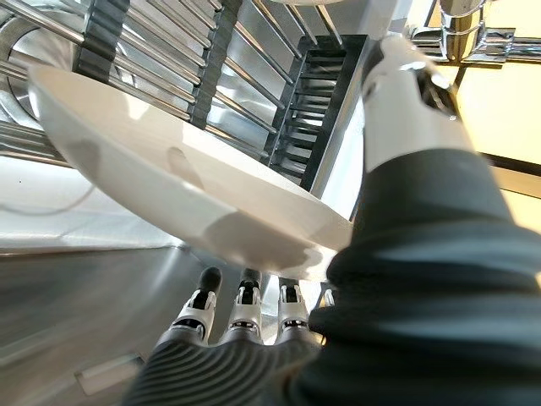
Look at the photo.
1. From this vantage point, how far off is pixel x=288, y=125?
13.3in
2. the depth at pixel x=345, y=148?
12.5in
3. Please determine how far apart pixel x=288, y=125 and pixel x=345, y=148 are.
3.1in
